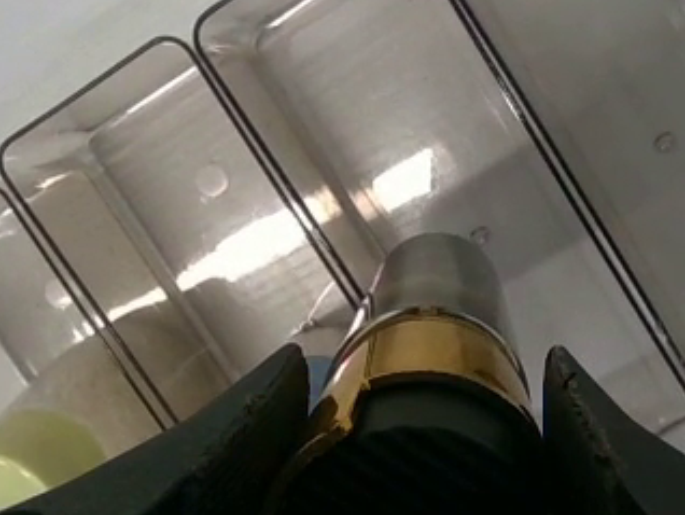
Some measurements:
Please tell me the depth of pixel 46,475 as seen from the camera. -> Roughly 0.264 meters from the viewpoint.
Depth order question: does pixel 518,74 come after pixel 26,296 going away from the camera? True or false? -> false
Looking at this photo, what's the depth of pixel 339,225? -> Looks like 0.341 meters.
